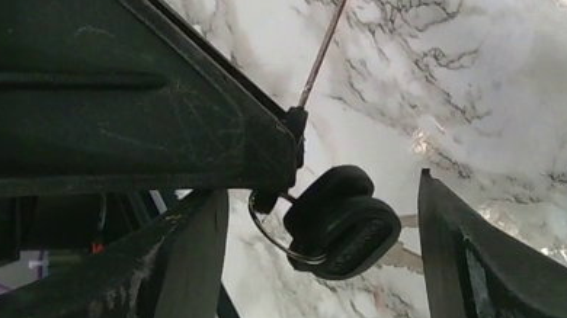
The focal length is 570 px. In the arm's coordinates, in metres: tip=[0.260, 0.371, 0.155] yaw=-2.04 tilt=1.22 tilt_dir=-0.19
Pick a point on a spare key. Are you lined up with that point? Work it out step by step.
Spare key: pixel (345, 224)
Going straight down, the gripper lands at: (322, 194)
Error right in the image ≈ 0.012 m
Error up in the image ≈ -0.008 m
Image right, in the arm's axes = (cos(yaw), sin(yaw)) = (cos(-2.04), sin(-2.04)) = (-0.452, -0.892)
Image up, in the arm's axes = (-sin(yaw), cos(yaw)) = (0.892, -0.452)
Move = error right × image right + error up × image up = 0.012 × (-0.452, -0.892) + (-0.008) × (0.892, -0.452) = (-0.013, -0.007) m
Goal = tip + move = (0.260, 0.371) + (-0.013, -0.007) = (0.247, 0.364) m
Length of the move = √((-0.013)² + (-0.007)²) = 0.015 m
Lined up (within 0.02 m)? 0.015 < 0.02, so yes
